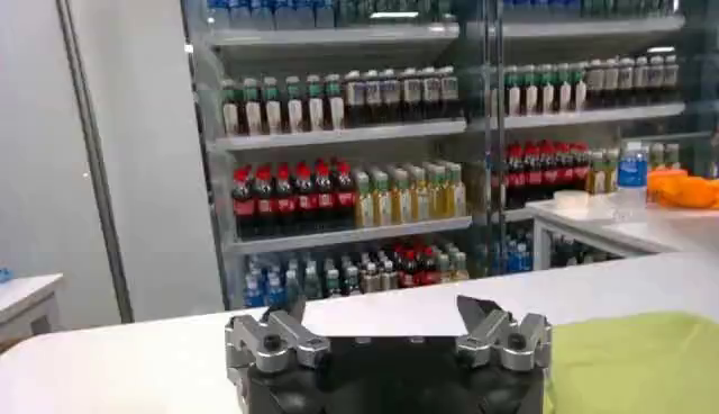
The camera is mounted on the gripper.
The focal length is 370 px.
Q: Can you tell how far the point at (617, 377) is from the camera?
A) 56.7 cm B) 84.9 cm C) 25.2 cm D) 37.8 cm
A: D)
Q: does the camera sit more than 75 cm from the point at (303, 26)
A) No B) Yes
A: B)
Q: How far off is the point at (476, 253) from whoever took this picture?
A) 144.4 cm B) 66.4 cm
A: A)
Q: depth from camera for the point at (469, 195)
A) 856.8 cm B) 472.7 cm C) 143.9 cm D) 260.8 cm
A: C)
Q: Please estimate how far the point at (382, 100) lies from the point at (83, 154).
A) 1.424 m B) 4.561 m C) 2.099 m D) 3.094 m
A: A)
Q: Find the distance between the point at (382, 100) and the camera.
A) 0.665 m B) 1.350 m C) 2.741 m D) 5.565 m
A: B)
